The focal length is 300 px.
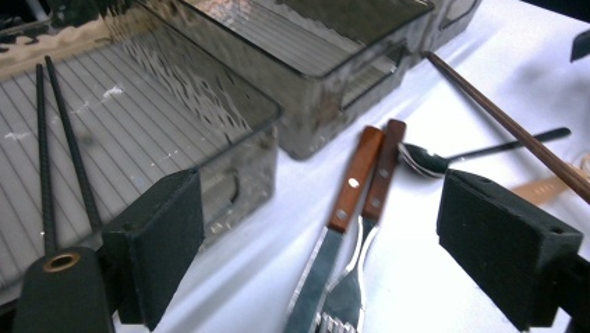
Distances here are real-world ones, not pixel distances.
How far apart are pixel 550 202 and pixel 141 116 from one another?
0.326 meters

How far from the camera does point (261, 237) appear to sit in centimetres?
19.4

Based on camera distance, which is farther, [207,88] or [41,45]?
[41,45]

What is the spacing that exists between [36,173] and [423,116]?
30.6cm

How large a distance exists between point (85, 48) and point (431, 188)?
0.340 metres

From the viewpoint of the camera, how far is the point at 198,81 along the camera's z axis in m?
0.208

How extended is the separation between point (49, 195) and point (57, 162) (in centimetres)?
3.0

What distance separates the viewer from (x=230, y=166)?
0.146 metres

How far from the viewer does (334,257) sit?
0.185 meters

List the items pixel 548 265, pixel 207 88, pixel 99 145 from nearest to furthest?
pixel 548 265
pixel 207 88
pixel 99 145

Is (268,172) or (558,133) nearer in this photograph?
(268,172)

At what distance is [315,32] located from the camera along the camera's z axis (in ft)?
1.121

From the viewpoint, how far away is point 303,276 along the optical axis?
0.179 metres

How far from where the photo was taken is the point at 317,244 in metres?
0.190

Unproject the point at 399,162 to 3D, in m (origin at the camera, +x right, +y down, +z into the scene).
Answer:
(0.082, -0.003, 0.238)

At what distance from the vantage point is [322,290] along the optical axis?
0.174 metres

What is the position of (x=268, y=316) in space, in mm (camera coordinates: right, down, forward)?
(-15, 83, 167)

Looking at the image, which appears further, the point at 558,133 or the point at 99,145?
the point at 558,133

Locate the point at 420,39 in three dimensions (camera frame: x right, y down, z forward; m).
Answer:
(0.112, -0.113, 0.268)

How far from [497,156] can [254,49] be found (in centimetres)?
21.5

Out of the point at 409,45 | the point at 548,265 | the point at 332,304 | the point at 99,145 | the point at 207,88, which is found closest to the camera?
the point at 548,265

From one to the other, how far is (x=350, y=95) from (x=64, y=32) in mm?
270

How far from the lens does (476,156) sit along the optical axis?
0.818 feet
